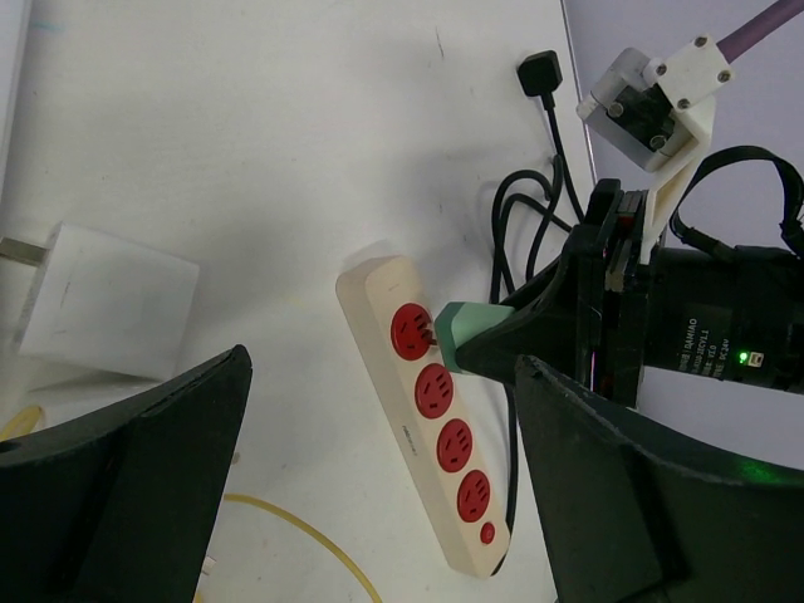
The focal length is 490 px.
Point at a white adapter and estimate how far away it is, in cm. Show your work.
Pixel: (109, 300)
Edges: (79, 365), (105, 234)
Size in pixels = √((105 - 79)² + (365 - 234)²) = 134 px
Actual size ≈ 5.3 cm
Distance from the camera = focal length × actual size / size in pixels = 490 × 5.3 / 134 = 19.4 cm
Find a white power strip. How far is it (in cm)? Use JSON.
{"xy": [381, 295], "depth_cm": 30.2}
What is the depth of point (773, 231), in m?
0.55
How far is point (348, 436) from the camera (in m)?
0.32
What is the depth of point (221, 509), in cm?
25.5
